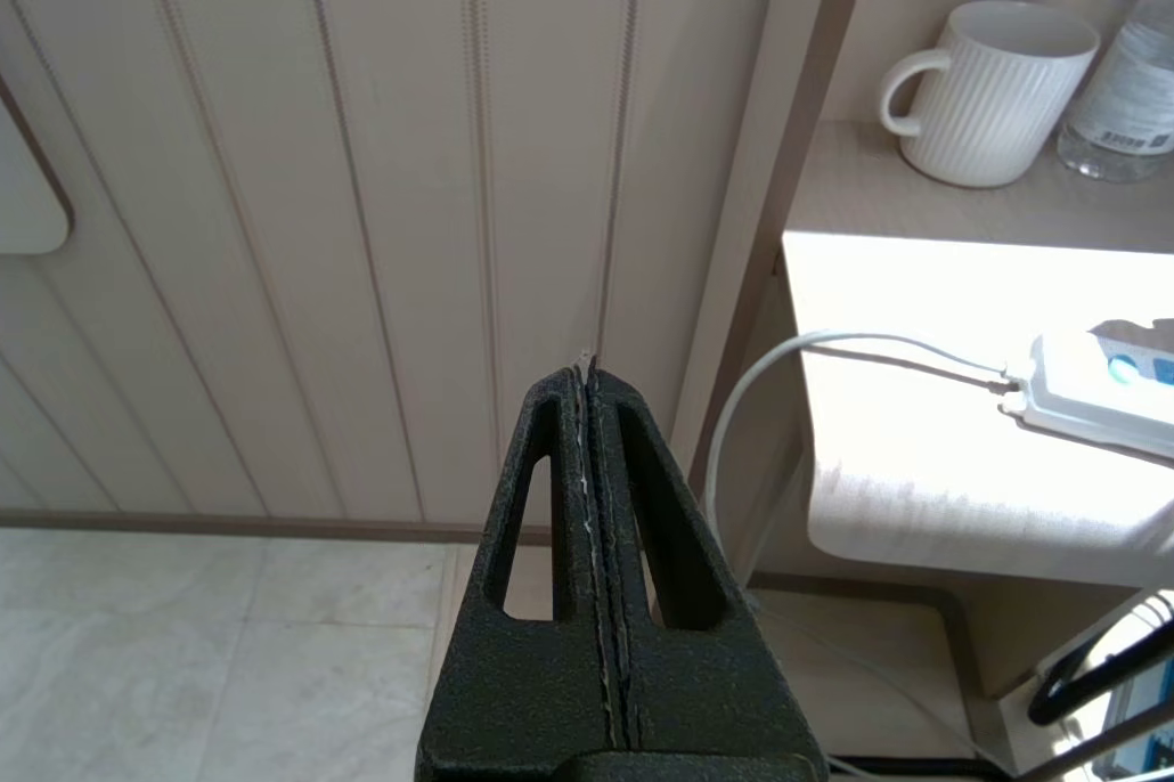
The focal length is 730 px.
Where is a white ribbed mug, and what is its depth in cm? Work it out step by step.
Pixel: (1003, 66)
Endpoints: (925, 51), (1053, 125)
Span in pixels = √((1053 - 925)² + (125 - 51)²) = 148 px
Actual span ≈ 9.3 cm
Depth = focal length · actual span / span in pixels = 730 · 9.3 / 148 = 45.9 cm
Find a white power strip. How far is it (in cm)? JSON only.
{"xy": [1110, 391], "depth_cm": 34.5}
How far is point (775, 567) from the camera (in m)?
1.02
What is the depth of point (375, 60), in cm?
55.2
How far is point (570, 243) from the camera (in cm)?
67.1
